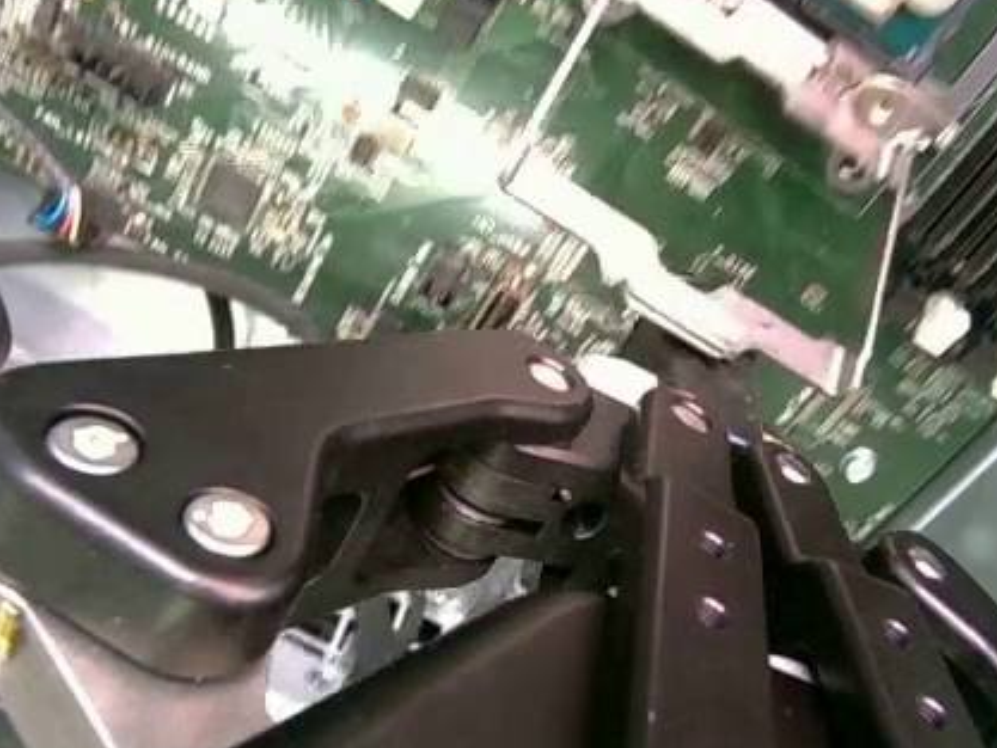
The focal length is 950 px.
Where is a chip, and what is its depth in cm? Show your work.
Location: (230, 197)
Opposite edges: (204, 182), (258, 209)
Apparent span = sqrt((258 - 204)**2 + (209 - 182)**2) = 60 px
Real span ~ 1.2 cm
Depth = focal length * real span / apparent span = 950 * 1.2 / 60 = 19.0 cm
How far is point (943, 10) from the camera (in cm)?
16.0
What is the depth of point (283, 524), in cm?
7.3
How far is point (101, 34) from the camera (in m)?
0.18
